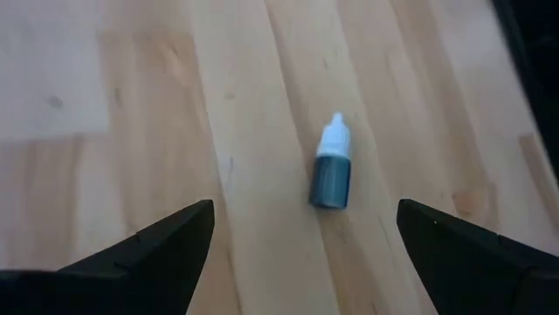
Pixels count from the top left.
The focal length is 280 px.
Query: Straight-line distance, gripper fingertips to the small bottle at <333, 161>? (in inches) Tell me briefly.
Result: The distance separating the small bottle at <333, 161> from the fingertips is 1.3 inches.
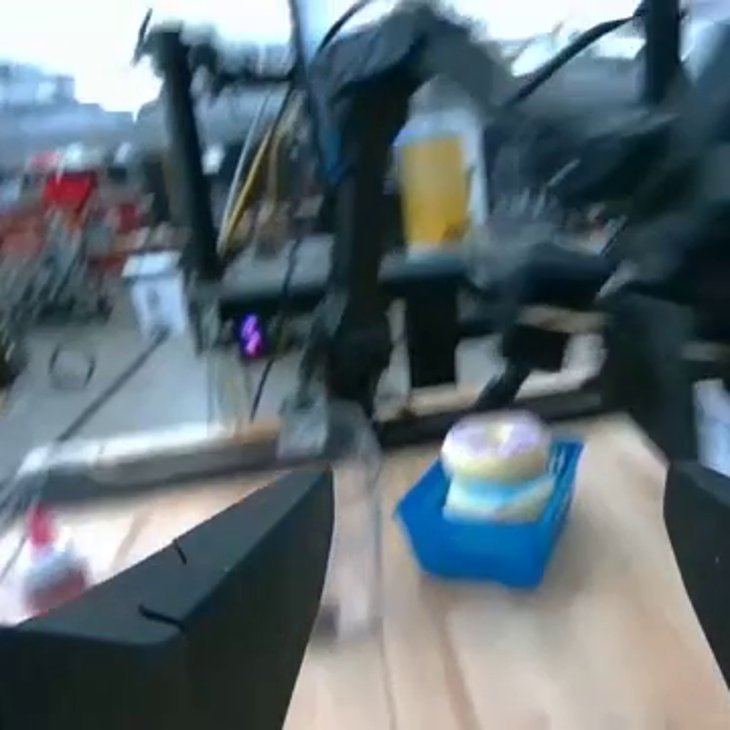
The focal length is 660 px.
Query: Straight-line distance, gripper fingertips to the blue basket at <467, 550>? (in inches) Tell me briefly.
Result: The distance separating the blue basket at <467, 550> from the fingertips is 14.7 inches.
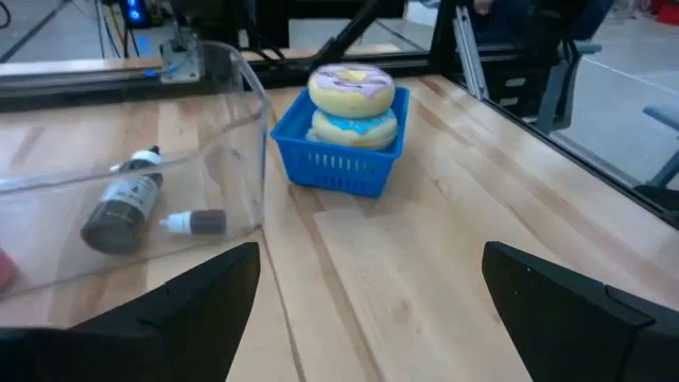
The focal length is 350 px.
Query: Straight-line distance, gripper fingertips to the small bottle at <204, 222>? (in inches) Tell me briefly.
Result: The distance separating the small bottle at <204, 222> from the fingertips is 7.3 inches.
